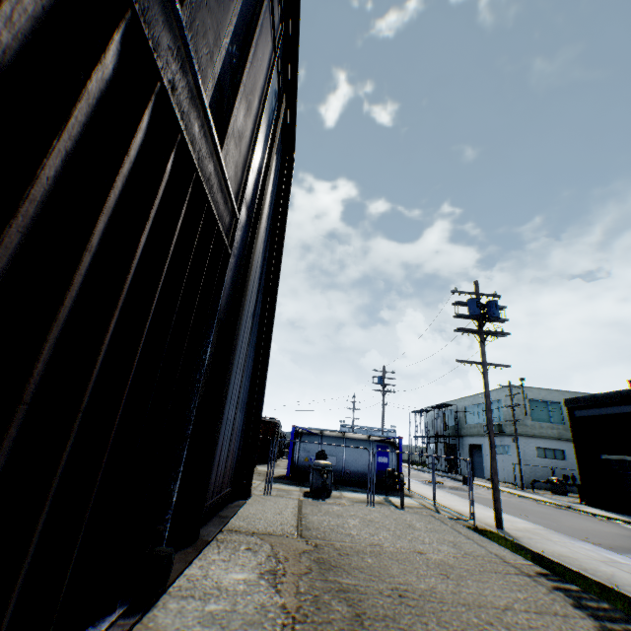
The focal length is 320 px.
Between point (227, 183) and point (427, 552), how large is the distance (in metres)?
7.31

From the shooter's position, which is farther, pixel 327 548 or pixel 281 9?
pixel 281 9

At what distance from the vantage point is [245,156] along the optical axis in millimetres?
5504

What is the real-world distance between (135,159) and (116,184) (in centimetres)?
46

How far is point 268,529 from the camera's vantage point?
623 centimetres

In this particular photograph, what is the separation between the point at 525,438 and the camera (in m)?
32.5

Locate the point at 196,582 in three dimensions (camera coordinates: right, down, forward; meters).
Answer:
(-1.43, 3.21, 3.80)

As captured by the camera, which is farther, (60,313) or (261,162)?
(261,162)

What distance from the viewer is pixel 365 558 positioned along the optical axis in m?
5.23

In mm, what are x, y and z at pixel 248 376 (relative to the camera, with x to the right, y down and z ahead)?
(-1897, 1728, 8992)

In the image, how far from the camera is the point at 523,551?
8.36 meters

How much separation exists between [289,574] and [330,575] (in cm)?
59

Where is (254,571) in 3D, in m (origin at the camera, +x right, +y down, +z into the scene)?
(-0.82, 3.47, 4.28)

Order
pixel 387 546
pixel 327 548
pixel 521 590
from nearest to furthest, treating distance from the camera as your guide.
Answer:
1. pixel 521 590
2. pixel 327 548
3. pixel 387 546

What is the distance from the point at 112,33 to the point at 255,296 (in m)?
6.82

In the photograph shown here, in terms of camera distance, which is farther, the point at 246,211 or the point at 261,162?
the point at 261,162

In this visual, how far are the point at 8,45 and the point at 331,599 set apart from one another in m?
5.39

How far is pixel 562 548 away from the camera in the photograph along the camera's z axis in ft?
30.8

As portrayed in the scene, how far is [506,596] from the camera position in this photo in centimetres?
433

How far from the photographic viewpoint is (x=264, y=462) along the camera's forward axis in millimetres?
27812

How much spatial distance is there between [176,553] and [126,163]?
5.00 metres

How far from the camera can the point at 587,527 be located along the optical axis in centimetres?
1440

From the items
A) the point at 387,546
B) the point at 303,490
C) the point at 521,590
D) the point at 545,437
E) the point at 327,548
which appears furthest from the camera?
the point at 545,437
